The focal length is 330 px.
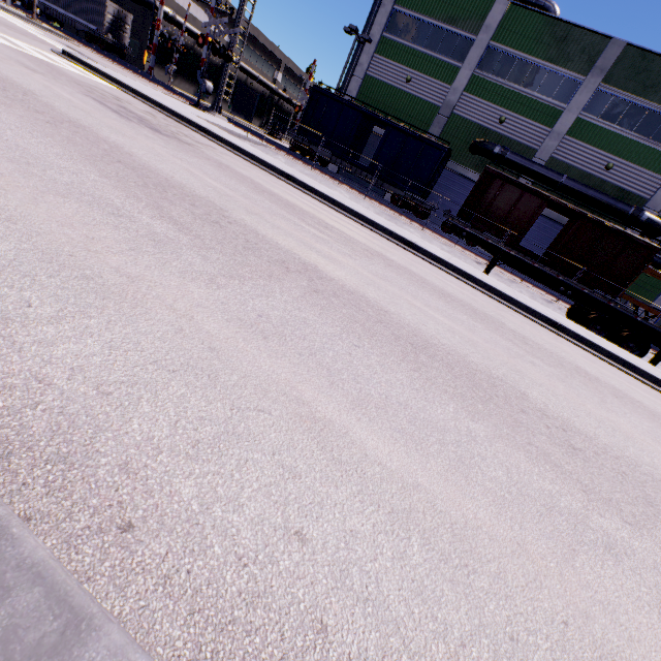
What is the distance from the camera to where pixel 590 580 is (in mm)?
1957

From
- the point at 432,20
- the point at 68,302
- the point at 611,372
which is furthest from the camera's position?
the point at 432,20

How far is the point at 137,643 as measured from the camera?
36.3 inches

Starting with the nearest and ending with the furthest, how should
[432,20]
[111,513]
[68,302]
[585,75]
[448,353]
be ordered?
1. [111,513]
2. [68,302]
3. [448,353]
4. [585,75]
5. [432,20]

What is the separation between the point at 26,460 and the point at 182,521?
0.61 meters

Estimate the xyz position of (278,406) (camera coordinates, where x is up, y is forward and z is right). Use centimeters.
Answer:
(-47, 204, -32)

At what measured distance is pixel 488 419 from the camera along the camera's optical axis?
313 centimetres

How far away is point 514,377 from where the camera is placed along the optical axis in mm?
4551

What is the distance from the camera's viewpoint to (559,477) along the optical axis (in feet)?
9.21

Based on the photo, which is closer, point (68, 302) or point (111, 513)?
point (111, 513)

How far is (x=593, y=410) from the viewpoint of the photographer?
486 centimetres

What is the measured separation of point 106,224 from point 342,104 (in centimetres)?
2620

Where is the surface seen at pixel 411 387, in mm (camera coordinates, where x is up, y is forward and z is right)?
(-520, 2996, 735)

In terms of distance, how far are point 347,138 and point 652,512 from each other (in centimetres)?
2669

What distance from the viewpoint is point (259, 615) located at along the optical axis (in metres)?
1.14

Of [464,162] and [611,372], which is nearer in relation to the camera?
[611,372]

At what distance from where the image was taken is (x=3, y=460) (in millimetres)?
1190

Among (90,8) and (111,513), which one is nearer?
(111,513)

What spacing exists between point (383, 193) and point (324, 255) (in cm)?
2684

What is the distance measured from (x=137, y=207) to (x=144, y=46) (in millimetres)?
45778

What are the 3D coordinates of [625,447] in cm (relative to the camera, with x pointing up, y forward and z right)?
(-147, 413, 369)

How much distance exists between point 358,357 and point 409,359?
0.74 metres

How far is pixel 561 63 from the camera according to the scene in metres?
22.6
